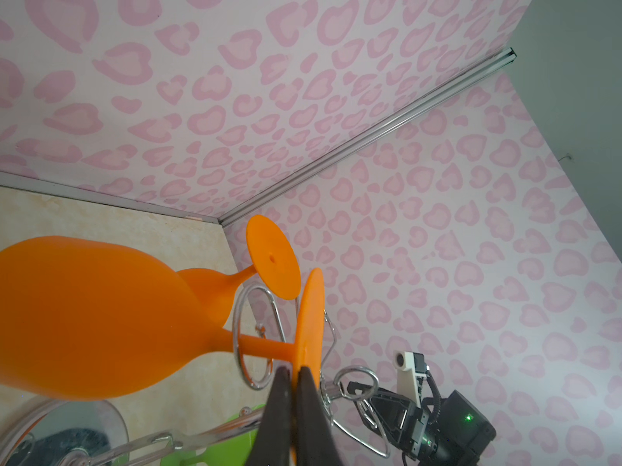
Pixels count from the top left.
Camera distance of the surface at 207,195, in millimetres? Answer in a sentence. Looking through the camera, the surface at 207,195 is about 706 mm away.
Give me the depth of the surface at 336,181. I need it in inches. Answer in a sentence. The surface at 336,181 has a depth from the camera of 33.3 in.
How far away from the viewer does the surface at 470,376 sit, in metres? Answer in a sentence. The distance from the camera to the surface at 470,376 is 0.744 m.
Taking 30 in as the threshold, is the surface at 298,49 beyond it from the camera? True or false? False.
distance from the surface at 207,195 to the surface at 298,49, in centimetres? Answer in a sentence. From the surface at 207,195 to the surface at 298,49 it is 42.8 cm.
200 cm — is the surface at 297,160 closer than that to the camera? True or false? True.
